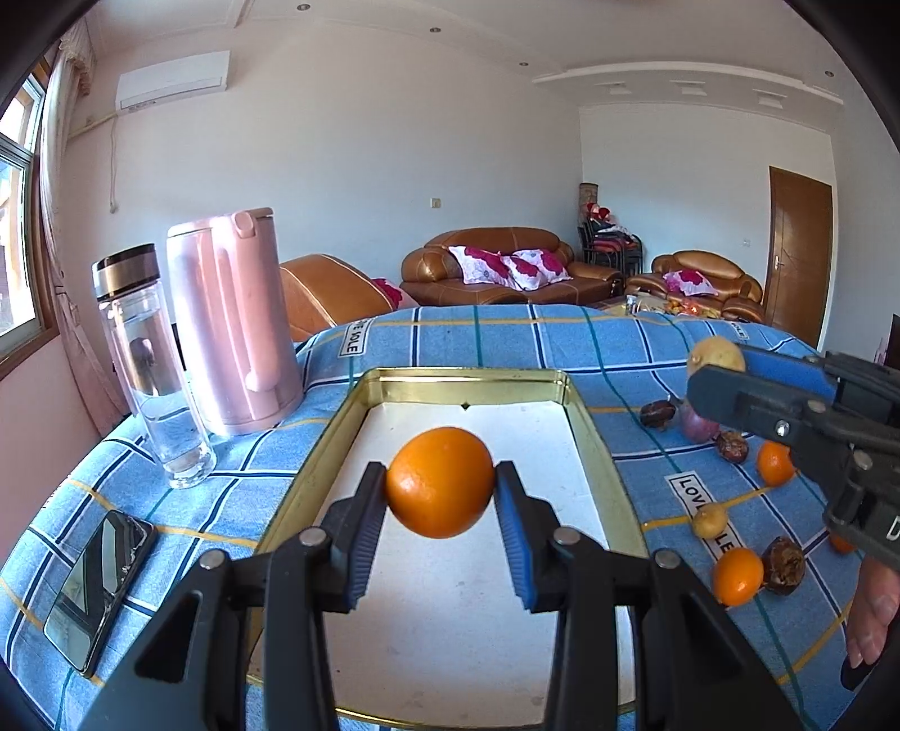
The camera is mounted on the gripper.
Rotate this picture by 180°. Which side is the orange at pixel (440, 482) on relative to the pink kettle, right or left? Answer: left
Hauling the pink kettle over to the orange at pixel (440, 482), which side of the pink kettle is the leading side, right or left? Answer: right
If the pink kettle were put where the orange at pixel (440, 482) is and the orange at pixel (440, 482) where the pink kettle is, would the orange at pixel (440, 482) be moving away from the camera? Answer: yes
